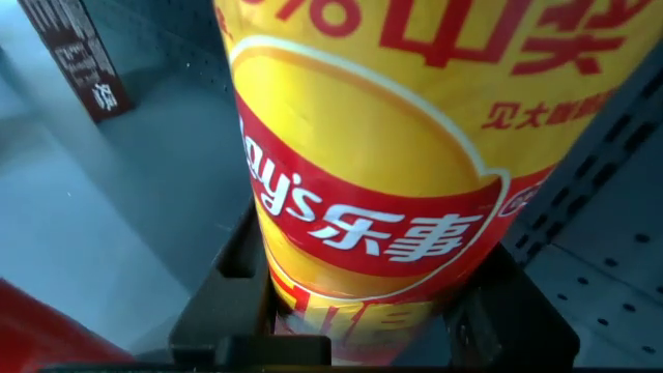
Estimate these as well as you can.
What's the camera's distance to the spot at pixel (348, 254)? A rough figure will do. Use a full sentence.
The distance from the camera to the spot at pixel (348, 254) is 64 millimeters.
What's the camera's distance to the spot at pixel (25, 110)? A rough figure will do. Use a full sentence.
The distance from the camera to the spot at pixel (25, 110) is 414 millimeters.
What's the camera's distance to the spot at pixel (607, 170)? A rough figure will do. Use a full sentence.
The distance from the camera to the spot at pixel (607, 170) is 161 millimeters.
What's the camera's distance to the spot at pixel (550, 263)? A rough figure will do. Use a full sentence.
The distance from the camera to the spot at pixel (550, 263) is 209 millimeters.
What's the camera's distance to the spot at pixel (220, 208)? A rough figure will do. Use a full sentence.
The distance from the camera to the spot at pixel (220, 208) is 313 millimeters.
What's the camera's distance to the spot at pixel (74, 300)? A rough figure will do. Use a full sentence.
The distance from the camera to the spot at pixel (74, 300) is 247 millimeters.
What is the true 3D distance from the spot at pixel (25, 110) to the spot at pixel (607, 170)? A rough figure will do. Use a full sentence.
The distance of the spot at pixel (25, 110) from the spot at pixel (607, 170) is about 576 millimeters.
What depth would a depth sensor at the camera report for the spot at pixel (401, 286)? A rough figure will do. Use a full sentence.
From the look of it, the spot at pixel (401, 286) is 71 millimeters from the camera.
